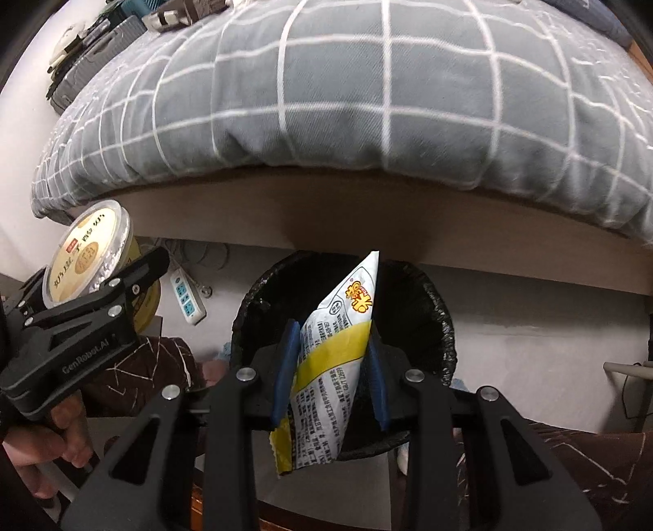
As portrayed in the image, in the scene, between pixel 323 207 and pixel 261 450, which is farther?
pixel 261 450

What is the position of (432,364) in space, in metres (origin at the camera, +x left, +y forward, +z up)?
(-0.126, 0.287, -0.125)

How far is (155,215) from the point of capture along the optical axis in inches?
11.12

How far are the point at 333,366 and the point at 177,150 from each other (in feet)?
0.50

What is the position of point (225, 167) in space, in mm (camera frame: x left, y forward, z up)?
(68, 141, 62)

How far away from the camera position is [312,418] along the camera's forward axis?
0.09 meters

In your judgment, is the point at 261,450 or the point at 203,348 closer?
the point at 261,450

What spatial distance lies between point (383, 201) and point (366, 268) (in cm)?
7.1

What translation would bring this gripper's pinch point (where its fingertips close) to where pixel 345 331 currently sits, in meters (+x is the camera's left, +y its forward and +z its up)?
(-0.004, -0.021, 0.008)

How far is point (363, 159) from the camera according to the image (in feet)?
0.37

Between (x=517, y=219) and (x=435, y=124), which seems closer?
(x=435, y=124)

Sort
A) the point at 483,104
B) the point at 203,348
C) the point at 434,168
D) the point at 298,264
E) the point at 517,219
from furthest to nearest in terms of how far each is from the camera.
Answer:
the point at 203,348 → the point at 298,264 → the point at 517,219 → the point at 434,168 → the point at 483,104

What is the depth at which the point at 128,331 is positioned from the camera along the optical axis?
7.8cm

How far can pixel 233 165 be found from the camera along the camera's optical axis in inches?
5.41

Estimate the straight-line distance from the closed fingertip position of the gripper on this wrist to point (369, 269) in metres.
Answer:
0.04

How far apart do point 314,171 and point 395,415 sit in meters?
0.14

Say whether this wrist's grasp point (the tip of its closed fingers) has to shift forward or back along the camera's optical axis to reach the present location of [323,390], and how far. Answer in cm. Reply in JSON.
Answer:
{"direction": "back", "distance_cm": 3.6}

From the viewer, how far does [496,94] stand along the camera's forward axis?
0.07 m

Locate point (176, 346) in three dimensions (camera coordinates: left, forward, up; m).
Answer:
(0.342, 0.450, -0.176)

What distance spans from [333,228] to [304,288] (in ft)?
0.53

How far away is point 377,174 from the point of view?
0.478 feet

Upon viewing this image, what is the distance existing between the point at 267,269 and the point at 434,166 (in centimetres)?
55.0

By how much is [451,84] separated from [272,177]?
0.13 m

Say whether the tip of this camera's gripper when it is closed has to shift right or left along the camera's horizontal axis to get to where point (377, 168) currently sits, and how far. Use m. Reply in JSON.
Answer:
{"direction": "right", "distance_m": 0.021}

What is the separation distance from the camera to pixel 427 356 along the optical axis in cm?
30.5

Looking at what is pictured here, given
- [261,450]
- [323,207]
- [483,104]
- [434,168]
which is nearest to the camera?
[483,104]

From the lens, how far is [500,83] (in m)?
0.07
